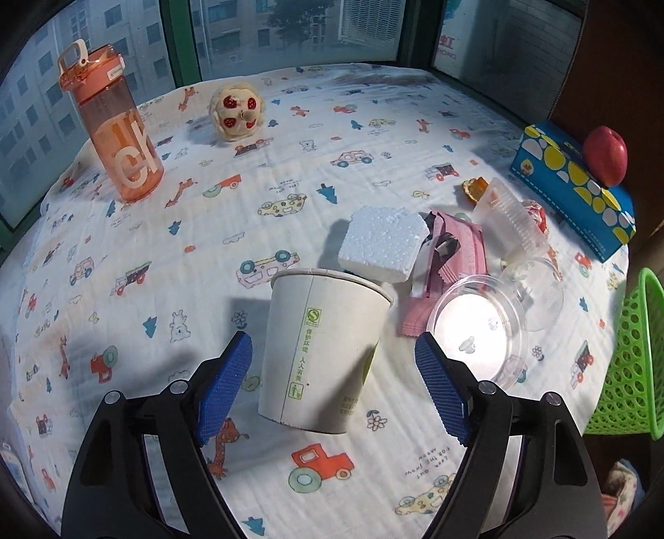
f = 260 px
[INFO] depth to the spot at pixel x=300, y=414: 10.8 centimetres
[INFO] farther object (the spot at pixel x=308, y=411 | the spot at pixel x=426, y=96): the spot at pixel x=426, y=96
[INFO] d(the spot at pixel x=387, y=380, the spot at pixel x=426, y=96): 56.6 centimetres
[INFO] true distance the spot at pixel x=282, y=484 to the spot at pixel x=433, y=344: 13.7 centimetres
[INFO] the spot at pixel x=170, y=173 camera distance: 28.2 centimetres
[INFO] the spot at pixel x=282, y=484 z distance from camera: 12.3 centimetres
